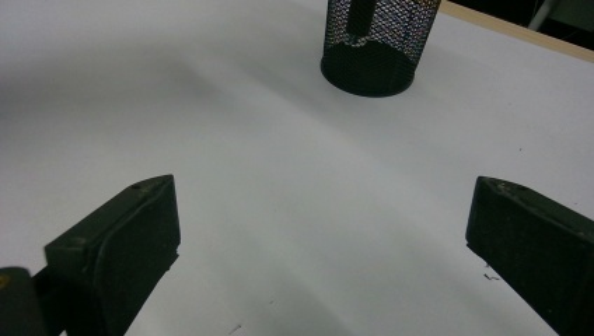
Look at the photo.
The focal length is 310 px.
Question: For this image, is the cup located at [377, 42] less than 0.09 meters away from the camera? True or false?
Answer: False.

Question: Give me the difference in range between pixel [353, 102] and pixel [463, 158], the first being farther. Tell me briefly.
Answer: Just about 0.036 meters.

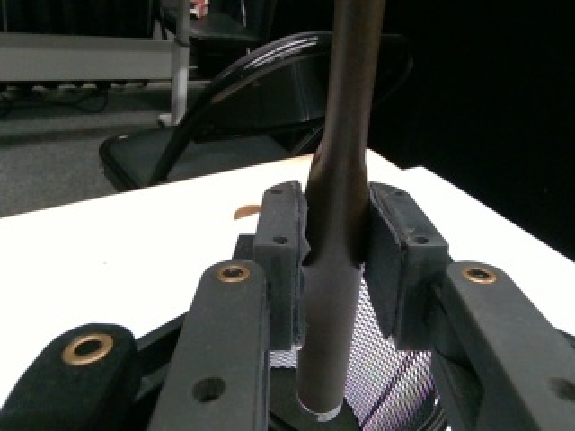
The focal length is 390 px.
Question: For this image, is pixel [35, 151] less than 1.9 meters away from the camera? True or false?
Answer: True.

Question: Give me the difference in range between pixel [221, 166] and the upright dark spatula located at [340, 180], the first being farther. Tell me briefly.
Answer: Just about 0.685 meters.

